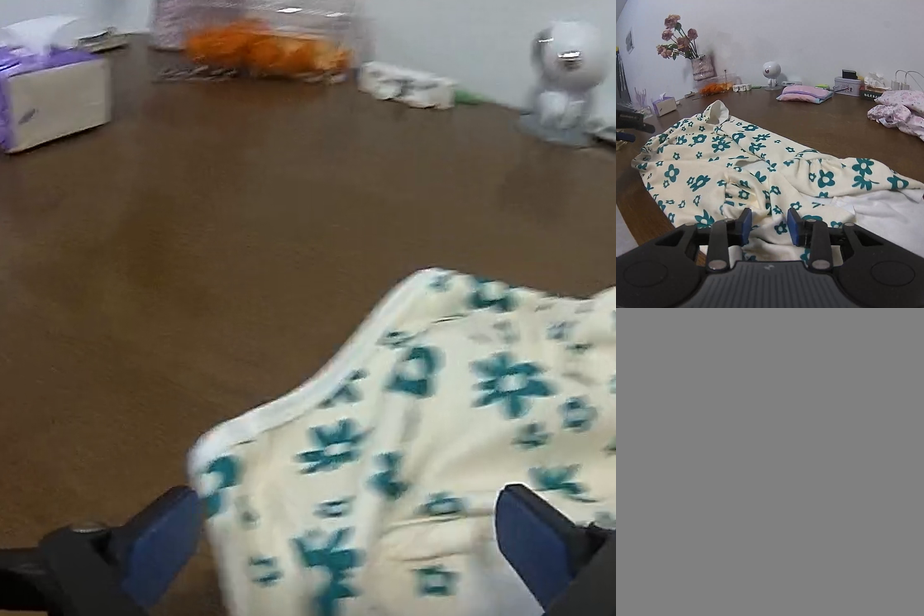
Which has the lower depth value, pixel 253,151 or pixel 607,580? Pixel 607,580
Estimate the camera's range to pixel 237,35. 67.5 centimetres
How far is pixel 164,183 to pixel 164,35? 41.4 centimetres
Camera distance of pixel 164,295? 33.5 centimetres
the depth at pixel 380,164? 50.3 centimetres
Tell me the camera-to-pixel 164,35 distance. 75.3 centimetres
